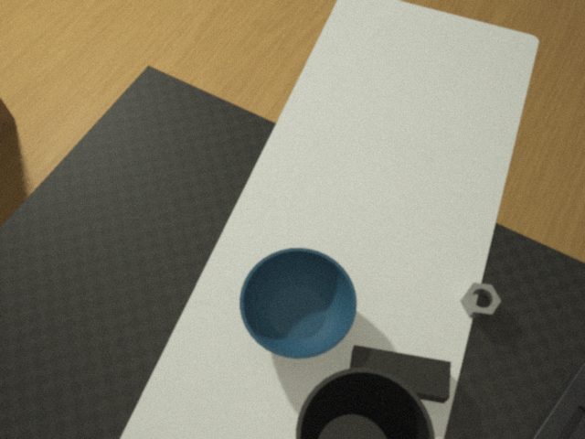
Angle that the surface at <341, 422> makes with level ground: 1 degree
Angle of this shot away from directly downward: 29 degrees
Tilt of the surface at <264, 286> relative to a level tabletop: 49 degrees
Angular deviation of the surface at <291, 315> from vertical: 90 degrees
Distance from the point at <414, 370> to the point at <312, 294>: 102 mm
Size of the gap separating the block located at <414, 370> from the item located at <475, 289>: 48 mm
